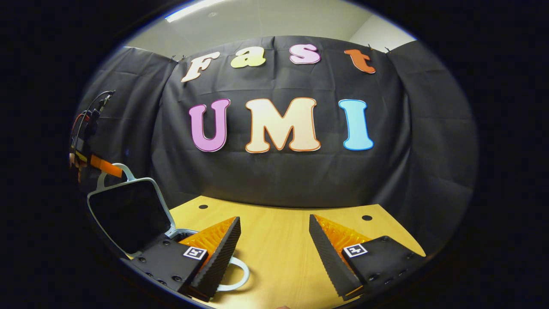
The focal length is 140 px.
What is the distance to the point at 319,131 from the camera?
0.63 meters

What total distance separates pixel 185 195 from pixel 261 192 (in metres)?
0.53

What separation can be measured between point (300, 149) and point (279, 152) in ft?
0.33

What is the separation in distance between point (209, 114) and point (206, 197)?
563mm

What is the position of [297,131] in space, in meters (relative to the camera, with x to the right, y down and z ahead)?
(0.109, -0.144, 0.640)

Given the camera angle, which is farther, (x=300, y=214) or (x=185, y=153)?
(x=185, y=153)

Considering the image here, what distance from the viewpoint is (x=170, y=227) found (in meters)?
0.31

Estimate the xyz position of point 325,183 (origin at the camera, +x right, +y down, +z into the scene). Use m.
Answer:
(0.254, 0.142, 0.638)

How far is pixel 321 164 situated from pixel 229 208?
533mm

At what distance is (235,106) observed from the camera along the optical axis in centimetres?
65.6

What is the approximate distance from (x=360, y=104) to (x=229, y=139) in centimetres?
74.3

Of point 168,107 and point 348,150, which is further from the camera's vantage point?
point 168,107

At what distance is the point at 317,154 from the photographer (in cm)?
63.3

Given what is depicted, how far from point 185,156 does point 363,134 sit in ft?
3.33

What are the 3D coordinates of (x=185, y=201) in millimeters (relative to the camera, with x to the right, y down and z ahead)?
(-596, 325, 737)

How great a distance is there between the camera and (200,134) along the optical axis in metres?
0.67

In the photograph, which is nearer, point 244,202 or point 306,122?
point 306,122

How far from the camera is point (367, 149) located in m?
0.60

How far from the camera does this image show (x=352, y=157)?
610mm

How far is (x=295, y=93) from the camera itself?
0.64m

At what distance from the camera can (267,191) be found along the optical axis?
682mm
